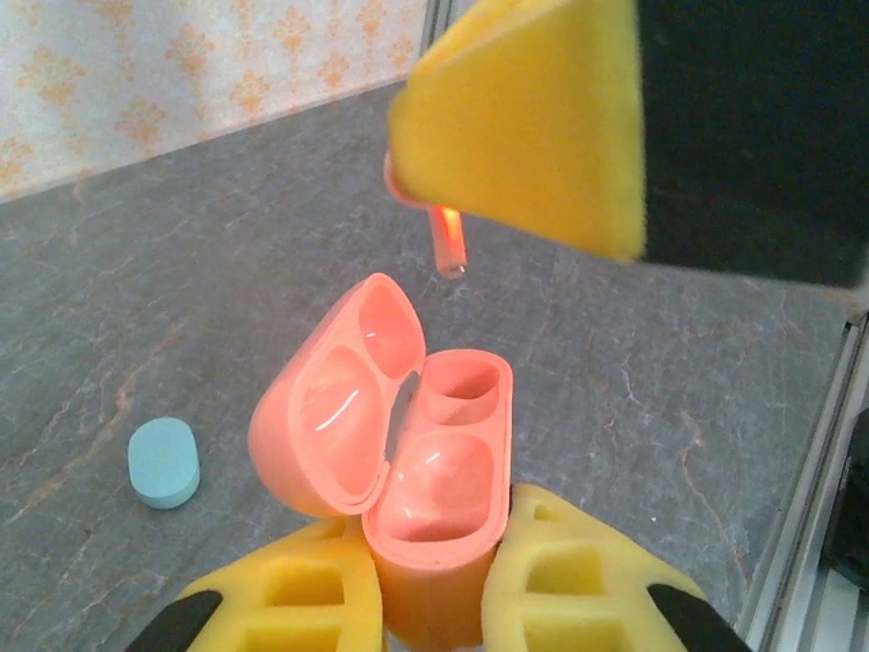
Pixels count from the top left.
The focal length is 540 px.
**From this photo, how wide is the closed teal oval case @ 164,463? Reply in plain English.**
Looks like 0.043 metres.

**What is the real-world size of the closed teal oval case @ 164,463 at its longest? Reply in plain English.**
It measures roughly 0.061 metres.

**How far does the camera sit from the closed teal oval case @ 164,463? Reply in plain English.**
0.343 metres, roughly.

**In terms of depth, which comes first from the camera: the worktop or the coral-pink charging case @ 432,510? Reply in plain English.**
The coral-pink charging case, it seems.

